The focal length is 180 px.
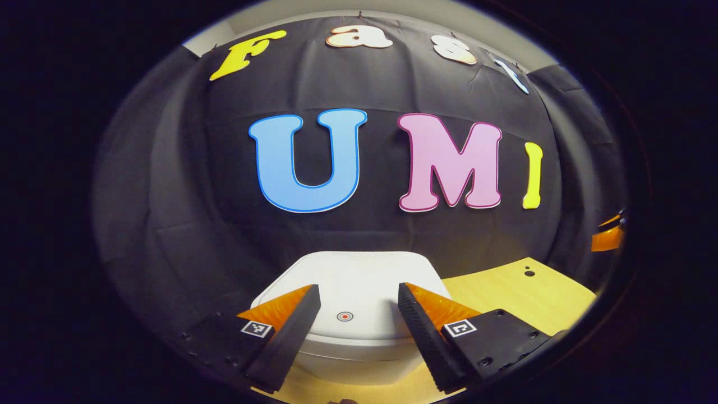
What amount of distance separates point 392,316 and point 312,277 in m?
0.12

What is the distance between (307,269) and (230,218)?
456 millimetres

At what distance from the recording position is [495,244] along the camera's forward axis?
519 millimetres

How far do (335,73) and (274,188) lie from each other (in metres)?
0.43

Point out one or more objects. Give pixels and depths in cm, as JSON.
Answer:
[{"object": "white desktop bin", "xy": [347, 274], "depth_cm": 21.5}]

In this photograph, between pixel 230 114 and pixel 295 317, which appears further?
pixel 230 114

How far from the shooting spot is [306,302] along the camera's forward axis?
105 millimetres

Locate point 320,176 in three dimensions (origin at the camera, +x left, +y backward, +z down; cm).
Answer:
(10.2, -45.9, -9.3)

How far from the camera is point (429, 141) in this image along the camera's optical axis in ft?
1.41

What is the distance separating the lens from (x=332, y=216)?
499 millimetres

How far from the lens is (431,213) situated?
1.615 ft

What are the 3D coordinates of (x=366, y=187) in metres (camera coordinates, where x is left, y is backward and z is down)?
(-0.020, -0.475, -0.061)

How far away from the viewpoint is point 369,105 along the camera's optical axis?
1.348ft

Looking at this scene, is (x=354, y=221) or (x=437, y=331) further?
(x=354, y=221)

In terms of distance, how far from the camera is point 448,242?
1.707 ft

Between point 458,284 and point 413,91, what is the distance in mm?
732

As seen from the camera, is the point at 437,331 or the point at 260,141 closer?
the point at 437,331

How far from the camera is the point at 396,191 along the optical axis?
0.48 metres
